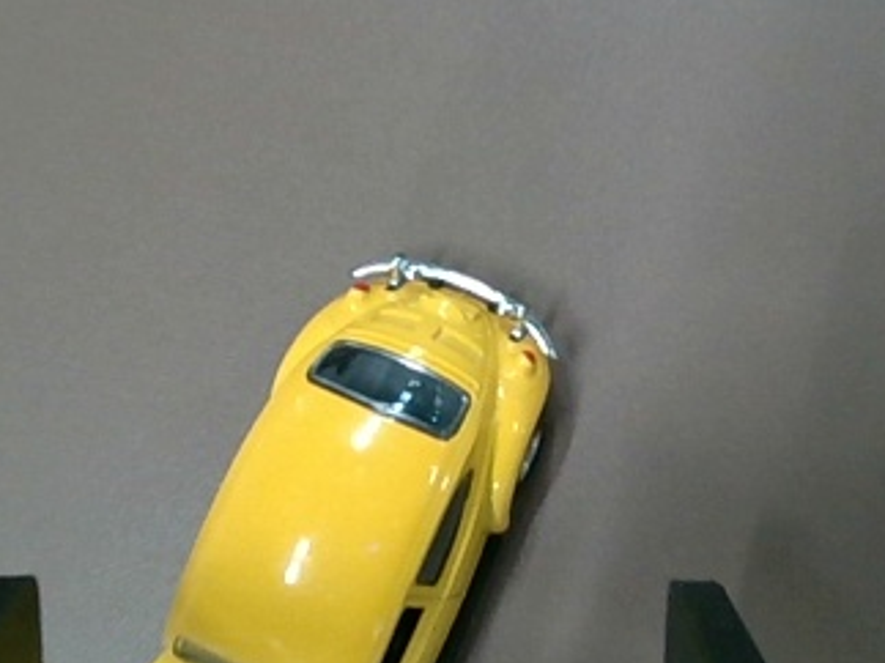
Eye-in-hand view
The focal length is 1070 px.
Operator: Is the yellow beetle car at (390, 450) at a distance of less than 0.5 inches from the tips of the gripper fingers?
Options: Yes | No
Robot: No
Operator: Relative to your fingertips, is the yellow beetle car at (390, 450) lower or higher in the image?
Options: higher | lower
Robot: higher
